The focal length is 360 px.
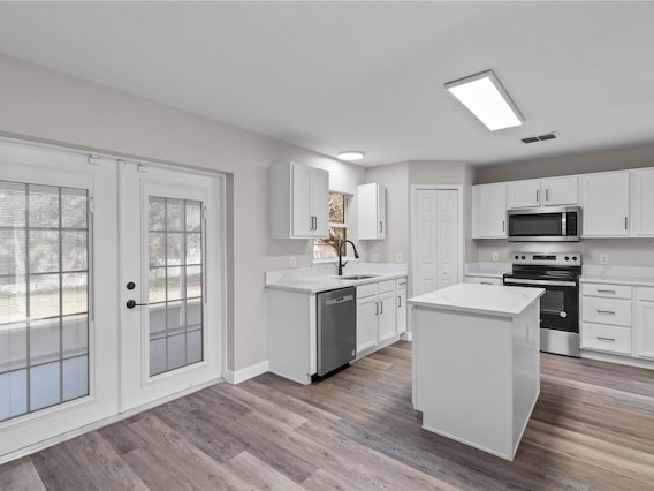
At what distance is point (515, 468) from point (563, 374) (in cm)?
200

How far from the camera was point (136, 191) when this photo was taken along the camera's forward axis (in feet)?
9.36

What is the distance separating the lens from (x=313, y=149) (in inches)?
169

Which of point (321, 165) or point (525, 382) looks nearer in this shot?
point (525, 382)

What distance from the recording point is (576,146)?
4.23 metres

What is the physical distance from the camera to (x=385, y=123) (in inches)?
135

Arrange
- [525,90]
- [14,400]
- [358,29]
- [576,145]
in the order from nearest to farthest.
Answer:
[358,29], [14,400], [525,90], [576,145]

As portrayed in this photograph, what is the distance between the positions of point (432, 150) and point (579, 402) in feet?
9.66

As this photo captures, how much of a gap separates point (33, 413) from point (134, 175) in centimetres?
178

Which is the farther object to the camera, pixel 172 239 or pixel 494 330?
pixel 172 239

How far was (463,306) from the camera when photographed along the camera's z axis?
7.59 feet

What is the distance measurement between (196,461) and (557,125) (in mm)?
4105

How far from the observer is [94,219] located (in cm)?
262

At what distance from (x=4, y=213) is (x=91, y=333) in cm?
98

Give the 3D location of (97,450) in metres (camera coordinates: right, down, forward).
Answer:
(-1.49, 1.33, 2.32)

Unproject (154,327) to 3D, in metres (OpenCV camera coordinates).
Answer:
(-1.45, 0.69, 3.00)

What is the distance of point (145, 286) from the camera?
2.91 m

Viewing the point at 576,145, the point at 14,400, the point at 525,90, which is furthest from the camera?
the point at 576,145

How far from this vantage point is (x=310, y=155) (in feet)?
14.3

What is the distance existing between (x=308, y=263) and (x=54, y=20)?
3040 millimetres

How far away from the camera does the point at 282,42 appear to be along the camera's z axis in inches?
79.9

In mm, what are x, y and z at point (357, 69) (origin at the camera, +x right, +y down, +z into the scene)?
(200, -1152, 2351)
